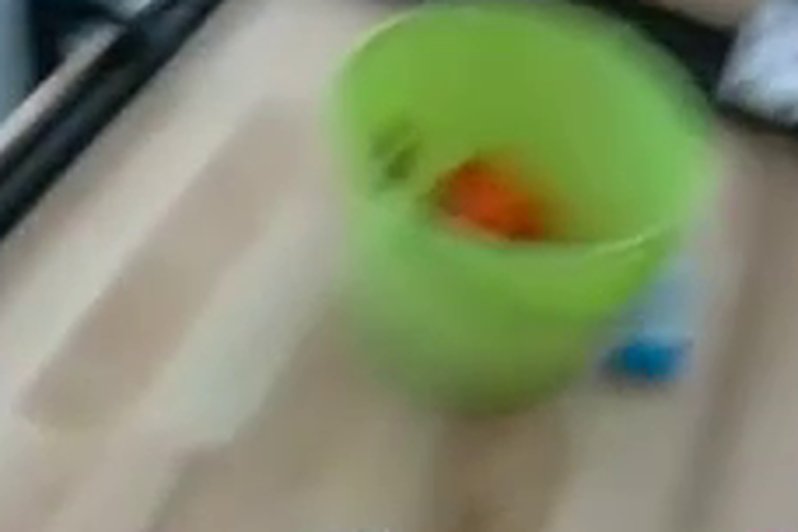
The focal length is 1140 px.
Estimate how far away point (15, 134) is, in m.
0.52
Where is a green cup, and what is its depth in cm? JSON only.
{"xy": [509, 75], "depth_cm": 49.7}
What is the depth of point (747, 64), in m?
0.65
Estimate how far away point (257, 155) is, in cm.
56.3
